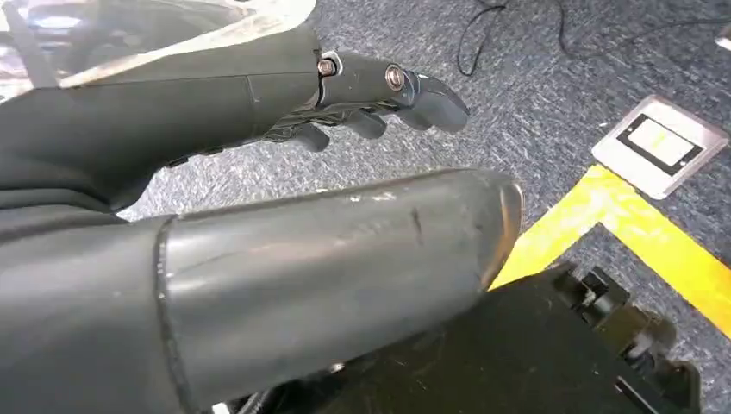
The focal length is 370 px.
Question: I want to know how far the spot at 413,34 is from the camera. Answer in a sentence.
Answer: Looking through the camera, the spot at 413,34 is about 73.3 cm away.

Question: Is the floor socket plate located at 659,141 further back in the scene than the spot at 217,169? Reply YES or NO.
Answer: NO.

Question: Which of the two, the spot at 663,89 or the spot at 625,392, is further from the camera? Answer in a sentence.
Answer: Between the spot at 663,89 and the spot at 625,392, the more distant from the lens is the spot at 663,89.

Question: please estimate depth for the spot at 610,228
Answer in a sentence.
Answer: The spot at 610,228 has a depth from the camera of 50.9 cm.

